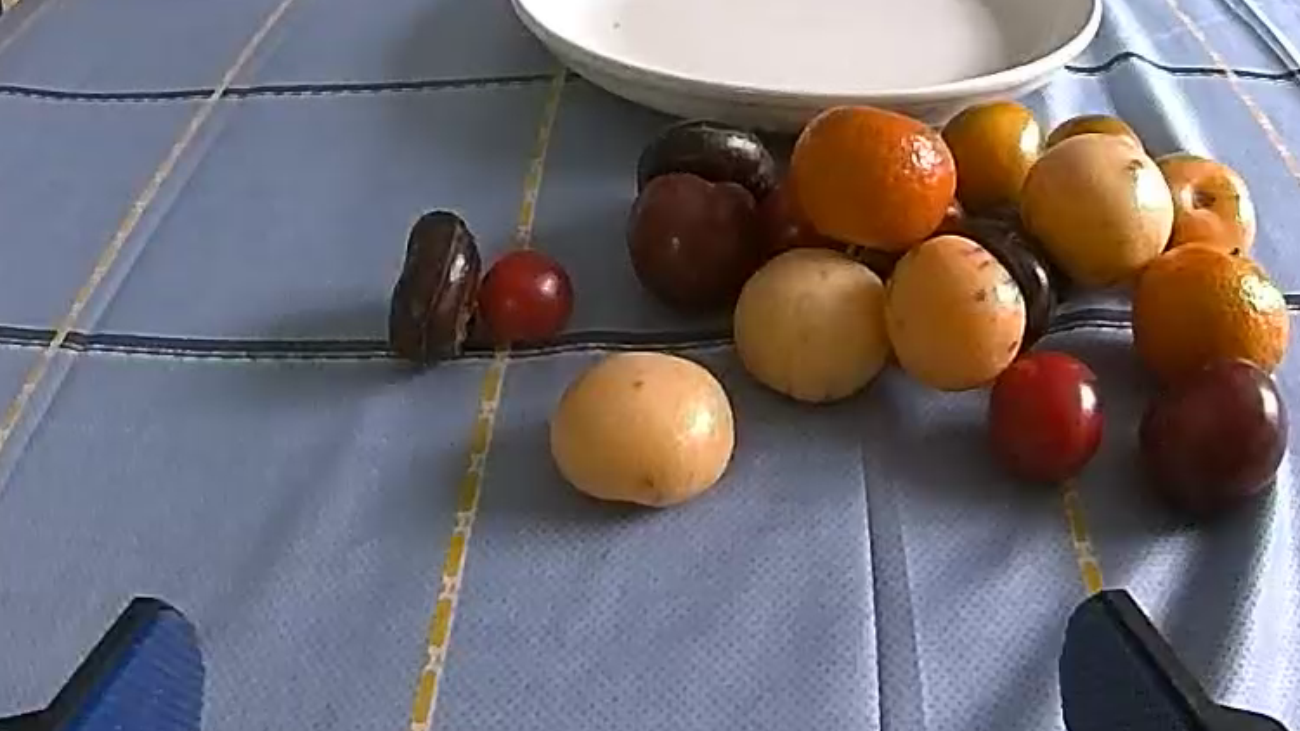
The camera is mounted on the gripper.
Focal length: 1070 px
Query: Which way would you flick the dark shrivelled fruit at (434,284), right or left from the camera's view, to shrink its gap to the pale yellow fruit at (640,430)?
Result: right
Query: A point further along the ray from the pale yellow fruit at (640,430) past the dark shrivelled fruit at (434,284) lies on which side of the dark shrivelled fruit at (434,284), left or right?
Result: left
